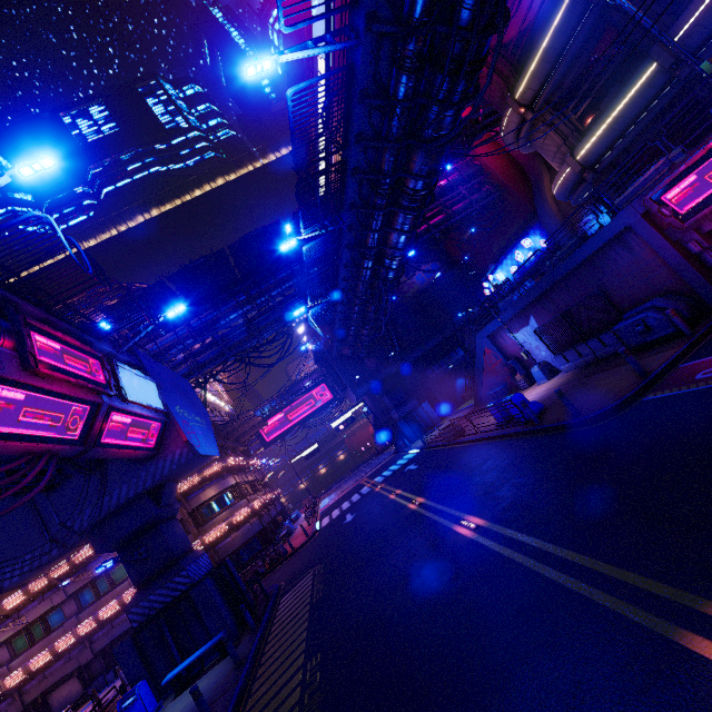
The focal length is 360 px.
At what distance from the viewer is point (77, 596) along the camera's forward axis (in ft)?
90.9

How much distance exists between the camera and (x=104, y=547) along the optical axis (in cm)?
1550

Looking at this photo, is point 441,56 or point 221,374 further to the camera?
point 221,374

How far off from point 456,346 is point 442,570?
111ft

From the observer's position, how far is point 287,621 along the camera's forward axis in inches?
522

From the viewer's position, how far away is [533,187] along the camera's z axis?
31234mm

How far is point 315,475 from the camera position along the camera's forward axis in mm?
75812

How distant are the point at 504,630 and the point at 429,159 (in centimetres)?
1418

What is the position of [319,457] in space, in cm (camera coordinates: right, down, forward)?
(-778, 2191, 7662)

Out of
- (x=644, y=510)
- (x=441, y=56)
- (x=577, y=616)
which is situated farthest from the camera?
(x=441, y=56)

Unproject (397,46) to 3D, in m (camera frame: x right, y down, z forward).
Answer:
(1.19, -8.81, 10.12)

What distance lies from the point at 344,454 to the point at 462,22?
74661mm

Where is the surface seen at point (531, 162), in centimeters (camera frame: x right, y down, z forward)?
(1524, -1679, 3097)

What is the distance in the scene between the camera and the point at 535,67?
17.4m

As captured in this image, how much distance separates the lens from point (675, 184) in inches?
430

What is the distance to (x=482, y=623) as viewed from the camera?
628 cm

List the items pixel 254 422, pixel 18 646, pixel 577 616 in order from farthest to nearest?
1. pixel 254 422
2. pixel 18 646
3. pixel 577 616

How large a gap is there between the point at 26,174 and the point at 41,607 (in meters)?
33.9

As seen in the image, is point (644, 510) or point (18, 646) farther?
point (18, 646)

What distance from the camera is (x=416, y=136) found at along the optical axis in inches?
503

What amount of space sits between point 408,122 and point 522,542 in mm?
12982

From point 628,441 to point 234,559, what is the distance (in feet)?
100
